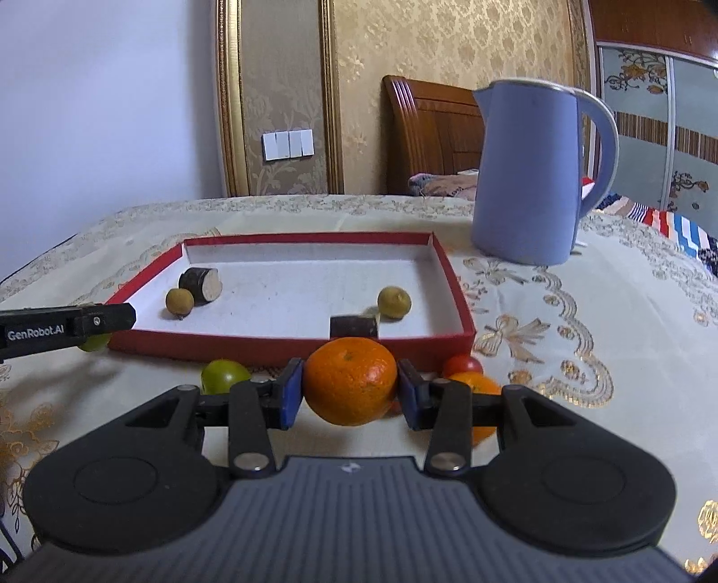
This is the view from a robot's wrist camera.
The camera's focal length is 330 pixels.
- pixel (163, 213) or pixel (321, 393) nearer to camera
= pixel (321, 393)
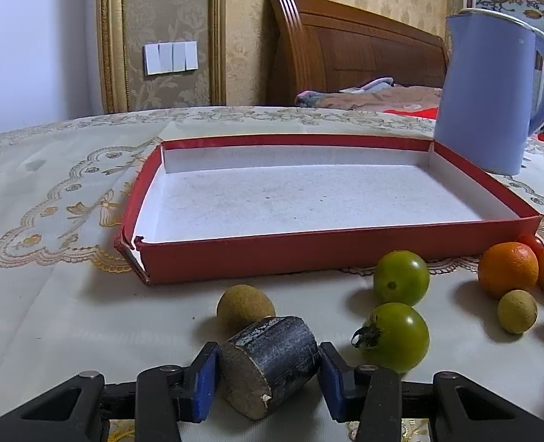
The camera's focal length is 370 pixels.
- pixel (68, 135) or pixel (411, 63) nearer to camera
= pixel (68, 135)
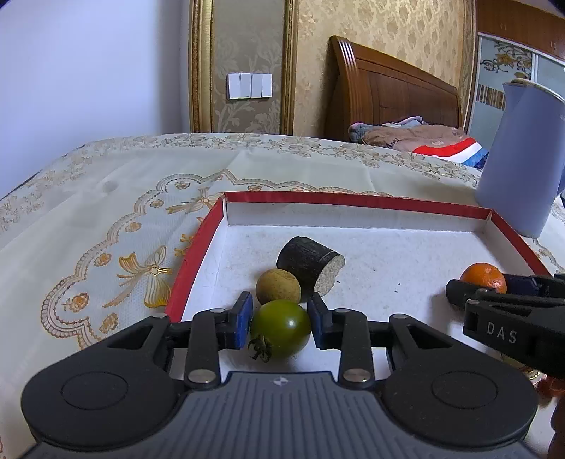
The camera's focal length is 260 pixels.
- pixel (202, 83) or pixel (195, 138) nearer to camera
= pixel (195, 138)
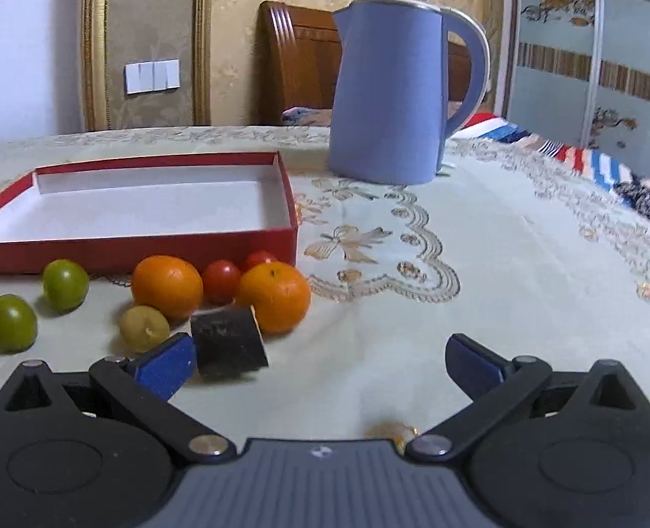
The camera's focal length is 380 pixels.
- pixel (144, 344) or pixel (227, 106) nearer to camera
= pixel (144, 344)
